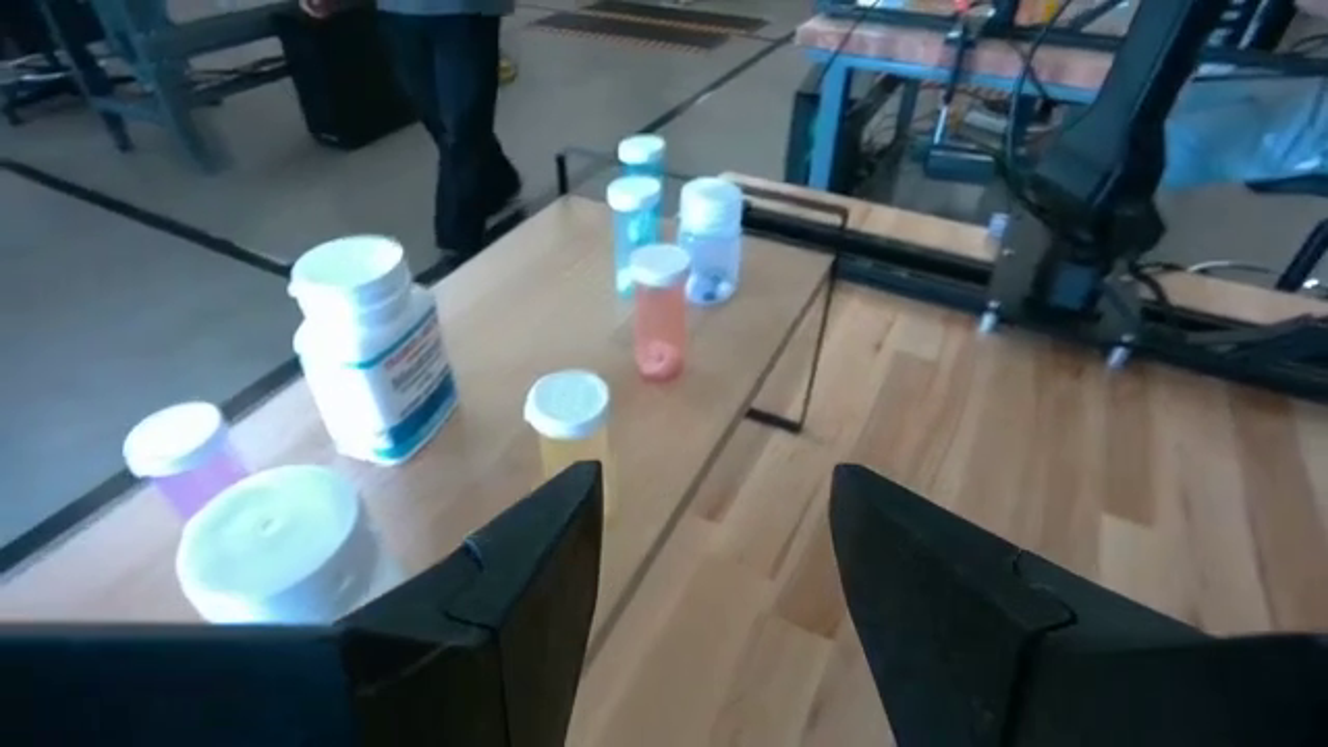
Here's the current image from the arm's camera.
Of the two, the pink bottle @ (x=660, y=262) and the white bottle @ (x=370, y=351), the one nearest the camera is the white bottle.
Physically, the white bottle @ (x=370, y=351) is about 9 cm in length.
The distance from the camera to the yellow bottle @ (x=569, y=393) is 23 cm.
